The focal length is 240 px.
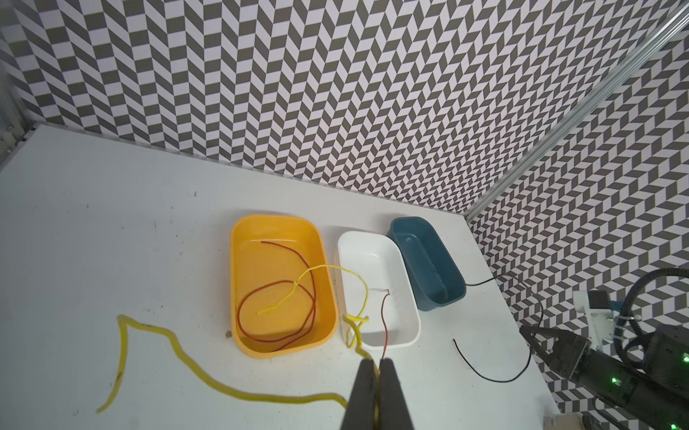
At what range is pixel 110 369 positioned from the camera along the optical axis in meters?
0.310

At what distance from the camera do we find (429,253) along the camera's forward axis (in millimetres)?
757

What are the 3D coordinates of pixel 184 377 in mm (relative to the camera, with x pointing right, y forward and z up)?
(-264, 339, -189)

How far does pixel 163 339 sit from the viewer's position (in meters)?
0.354

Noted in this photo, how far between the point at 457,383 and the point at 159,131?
0.843m

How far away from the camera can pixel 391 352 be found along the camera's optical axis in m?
0.515

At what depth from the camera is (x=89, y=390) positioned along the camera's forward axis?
11.49 inches

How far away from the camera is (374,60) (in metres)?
0.513

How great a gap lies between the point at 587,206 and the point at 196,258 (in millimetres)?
992

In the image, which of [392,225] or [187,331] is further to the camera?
[392,225]

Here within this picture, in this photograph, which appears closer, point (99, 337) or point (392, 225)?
point (99, 337)

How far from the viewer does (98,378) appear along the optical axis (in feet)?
0.986

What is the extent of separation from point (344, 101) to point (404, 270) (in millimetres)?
401

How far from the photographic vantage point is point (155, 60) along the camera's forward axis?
0.441 m

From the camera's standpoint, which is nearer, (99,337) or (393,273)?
(99,337)

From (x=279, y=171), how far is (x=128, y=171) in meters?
0.304

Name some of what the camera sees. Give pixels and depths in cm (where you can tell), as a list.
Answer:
- yellow tray (233,267): 39.6 cm
- yellow cable (174,342)

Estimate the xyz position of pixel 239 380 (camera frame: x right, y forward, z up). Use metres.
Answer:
(-0.202, 0.368, -0.209)
